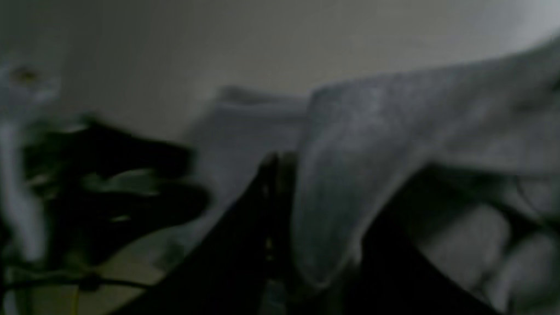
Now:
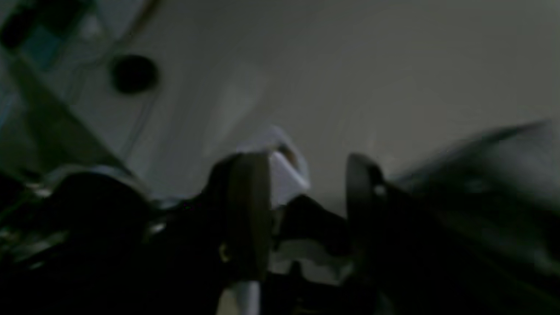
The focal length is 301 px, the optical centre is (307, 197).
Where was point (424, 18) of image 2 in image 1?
out of view
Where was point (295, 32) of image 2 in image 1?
out of view
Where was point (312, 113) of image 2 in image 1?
[132, 49]
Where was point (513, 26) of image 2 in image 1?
out of view
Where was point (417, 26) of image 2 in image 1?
out of view
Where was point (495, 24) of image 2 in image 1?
out of view
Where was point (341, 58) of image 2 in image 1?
out of view
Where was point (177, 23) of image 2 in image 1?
out of view
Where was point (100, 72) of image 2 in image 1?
out of view
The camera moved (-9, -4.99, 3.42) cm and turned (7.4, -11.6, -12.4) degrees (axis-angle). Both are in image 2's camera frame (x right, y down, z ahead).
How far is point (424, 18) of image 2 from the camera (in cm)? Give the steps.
In image 1: out of view, so can't triangulate
Depth ≈ 30.3 cm
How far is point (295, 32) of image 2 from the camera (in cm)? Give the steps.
In image 1: out of view, so can't triangulate
Depth ≈ 37.6 cm
